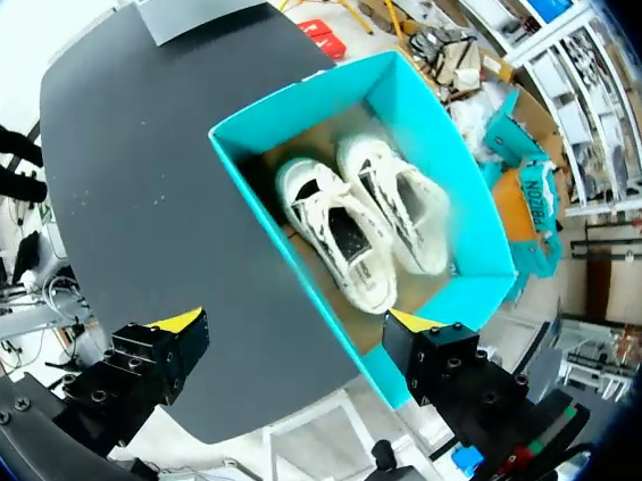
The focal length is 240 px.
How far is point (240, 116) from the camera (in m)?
0.225
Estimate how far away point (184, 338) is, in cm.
8.6
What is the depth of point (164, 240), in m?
0.352
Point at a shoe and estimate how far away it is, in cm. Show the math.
Position in the image: (350, 239)
Opposite edges: (317, 251), (370, 211)
Size in the image = √((370 - 317)² + (251 - 211)²) = 66 px
Real size ≈ 8.7 cm
Distance = focal length · real size / size in the image = 240 · 8.7 / 66 = 31.6 cm
